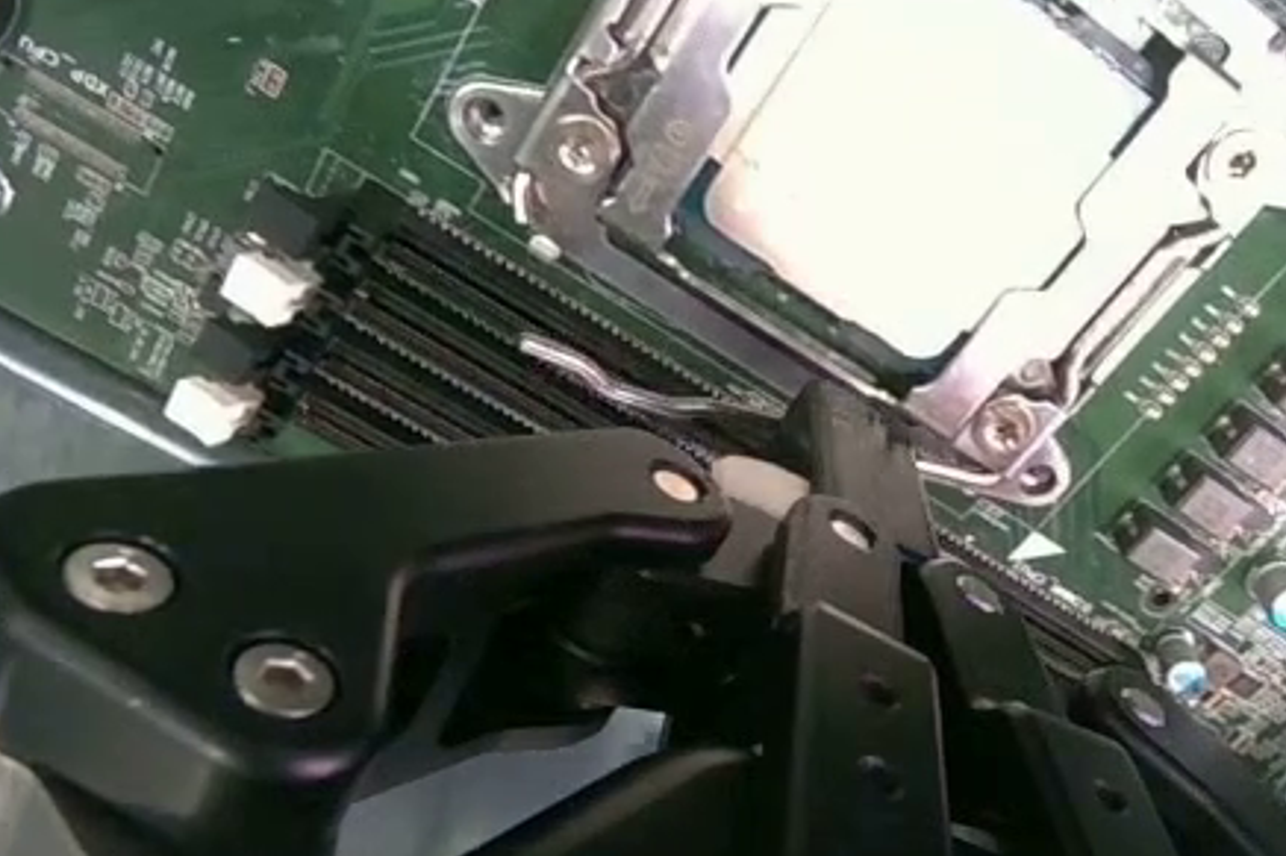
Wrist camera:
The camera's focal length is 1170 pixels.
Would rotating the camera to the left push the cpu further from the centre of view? Yes
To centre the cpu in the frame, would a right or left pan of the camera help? Right
